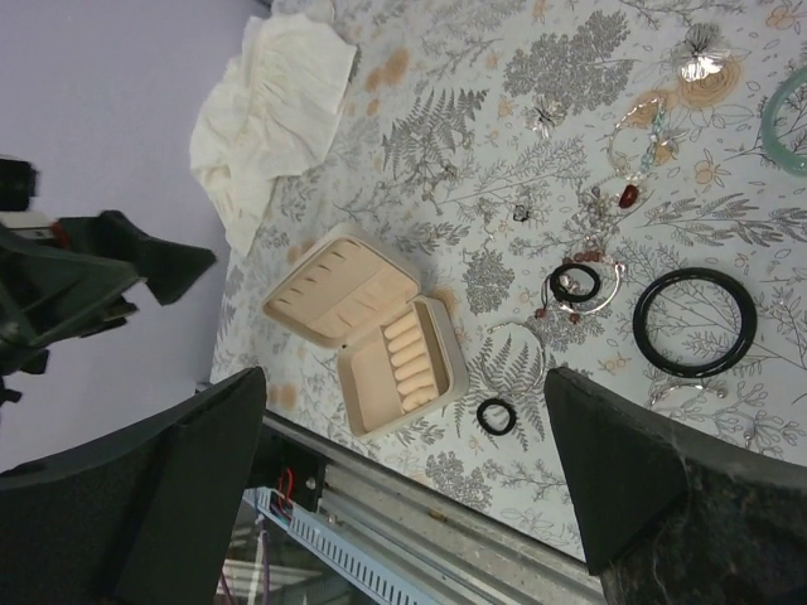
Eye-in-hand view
Prompt: Estimate how far the beige jewelry box at [348, 290] sits to the left or right of the gripper tips. Measure in centimeters. Digits only. Positive means left.
Response: 6.2

Prompt: How far forward along the tool axis does the beige jewelry box at [348, 290] sit relative to the gripper's fingertips? Measure in centimeters. Digits only.
Response: 26.4

